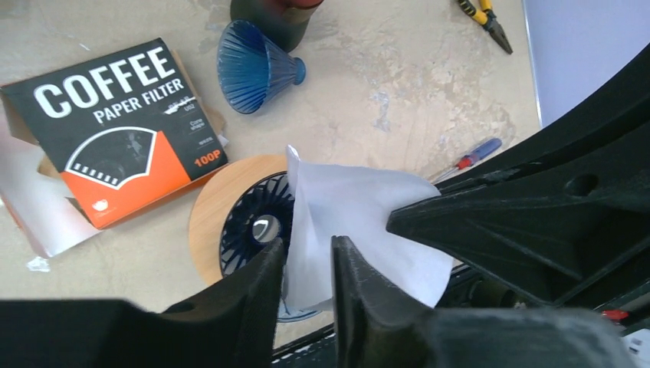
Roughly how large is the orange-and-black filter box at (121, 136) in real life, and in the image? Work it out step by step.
Actual size ≈ 13.2 cm
Endpoints: (82, 63), (155, 200)
Apparent size = √((155 - 82)² + (200 - 63)²) = 155 px
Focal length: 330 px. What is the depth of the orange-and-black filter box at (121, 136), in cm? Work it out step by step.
Distance = focal length × actual size / apparent size = 330 × 13.2 / 155 = 28.1 cm
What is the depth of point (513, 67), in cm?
58.6
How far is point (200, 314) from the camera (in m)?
0.065
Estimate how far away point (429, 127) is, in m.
0.506
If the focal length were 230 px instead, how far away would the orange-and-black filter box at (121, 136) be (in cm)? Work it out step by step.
Distance = focal length × actual size / apparent size = 230 × 13.2 / 155 = 19.6 cm
